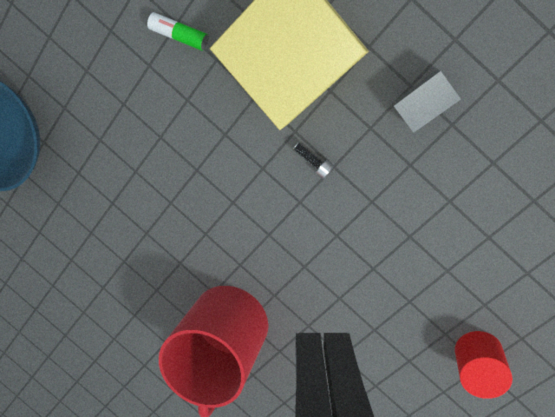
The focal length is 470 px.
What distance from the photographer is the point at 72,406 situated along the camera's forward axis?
0.58 m

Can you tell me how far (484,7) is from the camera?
1.136ft

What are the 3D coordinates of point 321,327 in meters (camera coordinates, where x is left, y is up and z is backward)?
(-0.043, -0.116, -0.464)

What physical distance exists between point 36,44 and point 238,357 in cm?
33.8

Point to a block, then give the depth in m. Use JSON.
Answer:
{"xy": [426, 101], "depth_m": 0.348}

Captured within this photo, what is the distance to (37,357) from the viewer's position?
1.872ft

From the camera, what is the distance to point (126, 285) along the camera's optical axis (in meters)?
0.51

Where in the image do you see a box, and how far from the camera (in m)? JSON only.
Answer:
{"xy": [288, 54], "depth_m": 0.356}

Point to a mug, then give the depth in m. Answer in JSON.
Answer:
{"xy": [208, 359], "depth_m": 0.480}

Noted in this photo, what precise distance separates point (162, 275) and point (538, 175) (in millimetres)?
357

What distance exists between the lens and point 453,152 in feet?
1.26

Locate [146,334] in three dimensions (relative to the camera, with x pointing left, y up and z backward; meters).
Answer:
(0.144, -0.138, -0.520)

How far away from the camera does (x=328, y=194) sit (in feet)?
1.38

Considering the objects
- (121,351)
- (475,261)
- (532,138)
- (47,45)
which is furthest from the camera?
(121,351)

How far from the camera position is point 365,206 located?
1.361ft

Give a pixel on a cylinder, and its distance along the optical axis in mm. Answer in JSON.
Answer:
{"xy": [482, 365], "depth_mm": 393}

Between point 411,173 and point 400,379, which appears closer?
point 411,173

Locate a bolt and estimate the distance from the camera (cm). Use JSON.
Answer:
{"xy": [314, 161], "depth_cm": 40.2}

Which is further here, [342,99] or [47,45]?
[47,45]

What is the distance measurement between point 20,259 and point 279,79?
0.37m

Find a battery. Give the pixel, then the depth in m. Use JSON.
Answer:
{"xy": [178, 31], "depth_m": 0.390}

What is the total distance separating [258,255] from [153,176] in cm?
12.6

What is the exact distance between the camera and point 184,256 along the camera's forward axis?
1.561 ft
